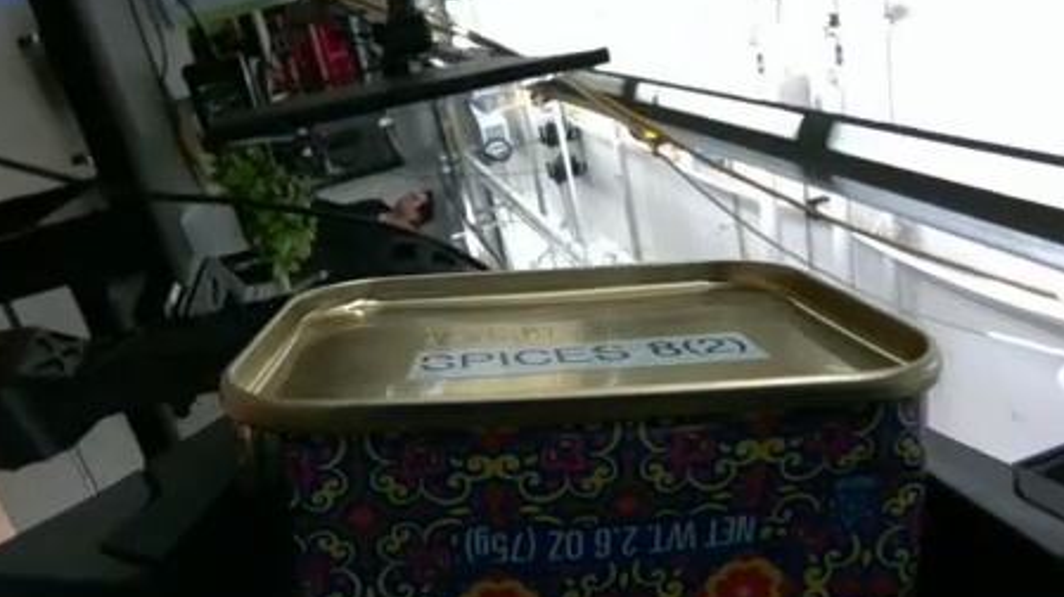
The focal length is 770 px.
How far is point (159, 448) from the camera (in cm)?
97.4
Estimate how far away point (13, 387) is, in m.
0.436
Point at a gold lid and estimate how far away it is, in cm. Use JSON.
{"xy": [683, 339], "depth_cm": 8.3}
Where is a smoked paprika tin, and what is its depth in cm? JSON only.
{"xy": [588, 453], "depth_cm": 6.6}
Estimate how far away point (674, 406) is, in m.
0.066
